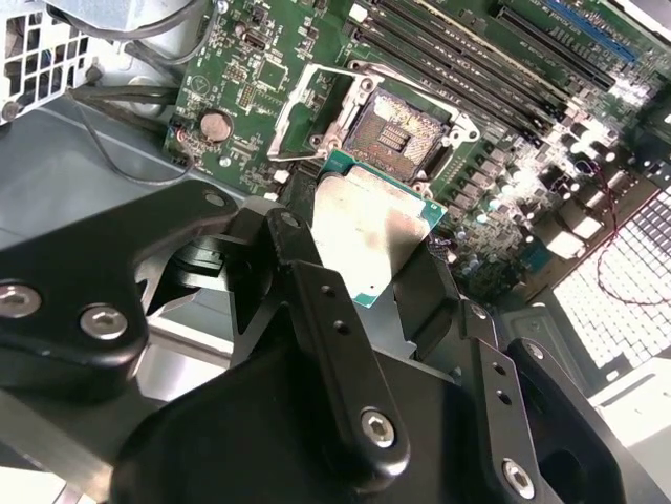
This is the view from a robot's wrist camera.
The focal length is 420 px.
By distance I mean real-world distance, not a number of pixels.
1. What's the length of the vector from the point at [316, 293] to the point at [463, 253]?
around 0.284 m
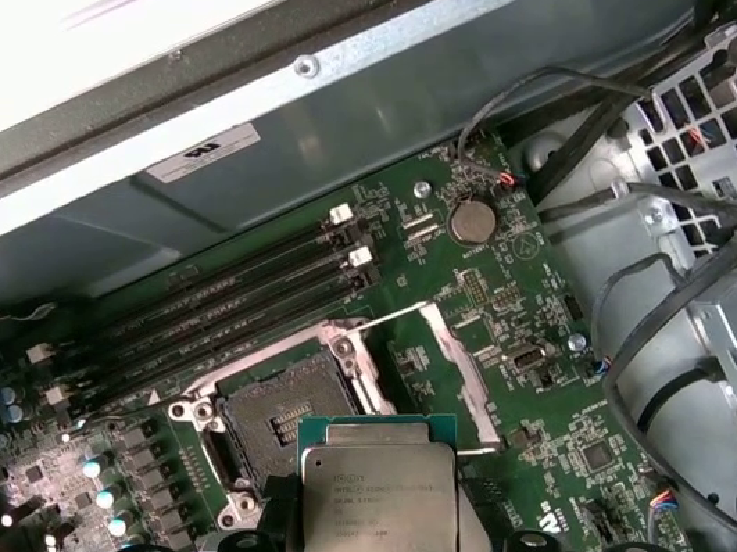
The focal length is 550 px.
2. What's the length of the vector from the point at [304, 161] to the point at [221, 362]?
around 0.109 m
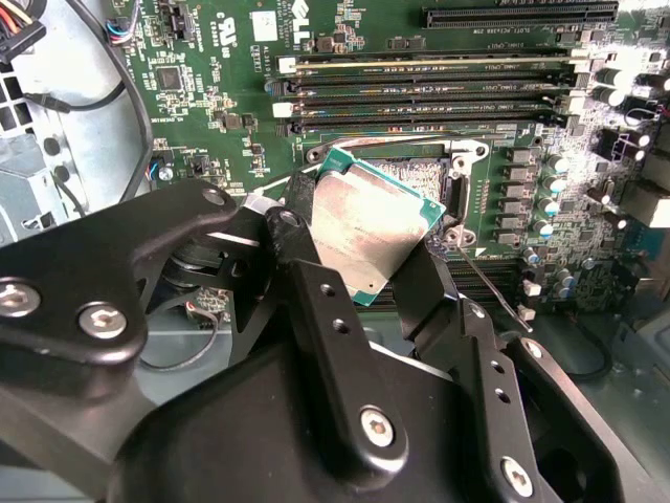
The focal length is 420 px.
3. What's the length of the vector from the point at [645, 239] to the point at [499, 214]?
around 0.092 m
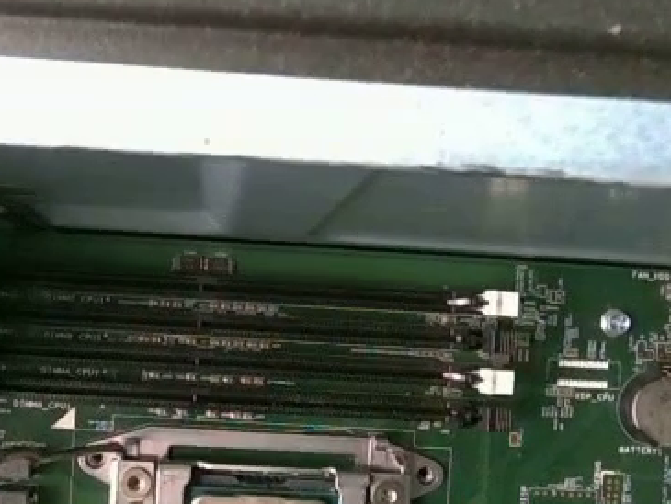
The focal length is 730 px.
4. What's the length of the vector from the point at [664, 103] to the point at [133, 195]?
around 0.125 m
